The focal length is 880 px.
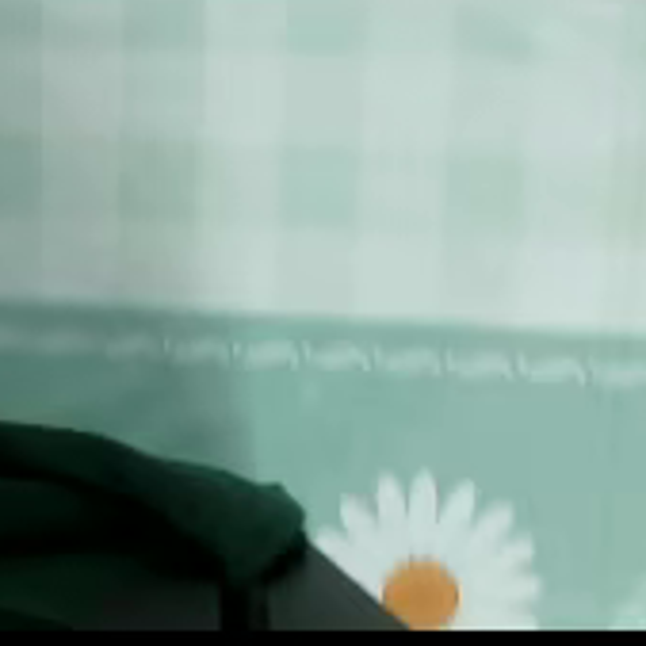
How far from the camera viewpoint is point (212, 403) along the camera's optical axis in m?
0.446

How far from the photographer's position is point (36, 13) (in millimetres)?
429

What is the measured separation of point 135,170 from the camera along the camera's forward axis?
43.6 cm

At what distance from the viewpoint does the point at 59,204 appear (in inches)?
17.10

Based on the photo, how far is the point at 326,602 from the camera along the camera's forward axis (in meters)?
0.141

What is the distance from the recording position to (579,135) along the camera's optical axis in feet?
1.477

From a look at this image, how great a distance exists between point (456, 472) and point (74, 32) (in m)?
0.293

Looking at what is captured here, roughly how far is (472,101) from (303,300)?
127 millimetres

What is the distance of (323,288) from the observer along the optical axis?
1.464ft

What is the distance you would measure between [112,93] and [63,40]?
0.036m

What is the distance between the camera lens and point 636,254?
456 millimetres

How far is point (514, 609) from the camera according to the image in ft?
1.514

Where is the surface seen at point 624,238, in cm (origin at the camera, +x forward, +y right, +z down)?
(45.5, 14.8, -4.1)

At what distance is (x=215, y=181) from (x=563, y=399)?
8.16 inches

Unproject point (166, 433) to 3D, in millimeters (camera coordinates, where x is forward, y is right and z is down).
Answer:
(445, -81, 57)

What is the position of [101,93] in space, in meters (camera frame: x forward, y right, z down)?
(0.433, -0.110, -0.114)

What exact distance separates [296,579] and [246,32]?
1.128 feet

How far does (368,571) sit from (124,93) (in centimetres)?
27.3
